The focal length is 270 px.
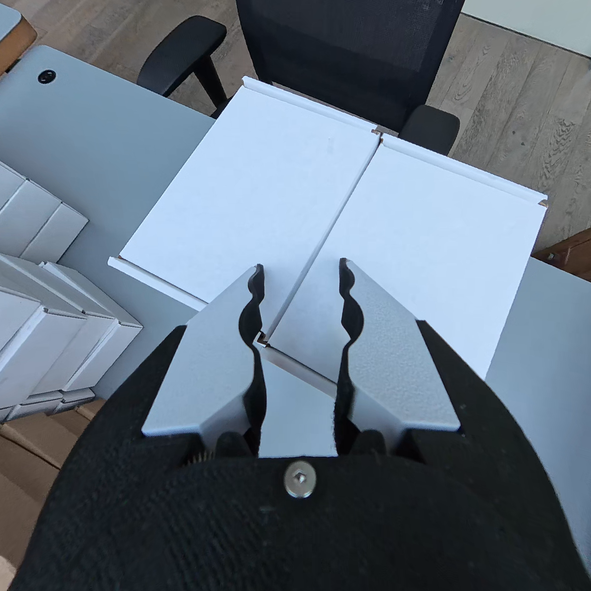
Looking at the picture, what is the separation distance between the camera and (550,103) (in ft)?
4.340

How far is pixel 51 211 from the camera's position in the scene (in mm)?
411

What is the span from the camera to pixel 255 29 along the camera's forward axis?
2.059ft

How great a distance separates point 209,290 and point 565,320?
51.0 cm

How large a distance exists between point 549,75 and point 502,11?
1.419 ft

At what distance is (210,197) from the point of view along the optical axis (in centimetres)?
17.0

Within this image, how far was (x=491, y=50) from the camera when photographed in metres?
1.414

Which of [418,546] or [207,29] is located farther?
[207,29]

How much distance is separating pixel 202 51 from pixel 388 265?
0.692 meters

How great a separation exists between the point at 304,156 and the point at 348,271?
0.313 feet

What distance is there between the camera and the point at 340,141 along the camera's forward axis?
0.174 metres

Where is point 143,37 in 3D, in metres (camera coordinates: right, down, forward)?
(-0.853, -1.462, 1.536)

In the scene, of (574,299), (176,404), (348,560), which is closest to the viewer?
(348,560)

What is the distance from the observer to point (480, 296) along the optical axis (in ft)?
0.472

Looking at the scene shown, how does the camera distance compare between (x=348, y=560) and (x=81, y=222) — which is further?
(x=81, y=222)

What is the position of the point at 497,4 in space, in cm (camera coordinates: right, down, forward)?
(108.6, -156.4, 138.0)

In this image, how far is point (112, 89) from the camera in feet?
1.733

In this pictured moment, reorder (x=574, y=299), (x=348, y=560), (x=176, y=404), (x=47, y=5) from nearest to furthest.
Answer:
(x=348, y=560) → (x=176, y=404) → (x=574, y=299) → (x=47, y=5)

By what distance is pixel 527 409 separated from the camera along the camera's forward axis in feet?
1.218

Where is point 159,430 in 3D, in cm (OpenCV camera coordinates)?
(-3.1, 3.0, 6.4)

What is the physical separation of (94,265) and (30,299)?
0.213 metres

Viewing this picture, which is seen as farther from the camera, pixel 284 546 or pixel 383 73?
pixel 383 73
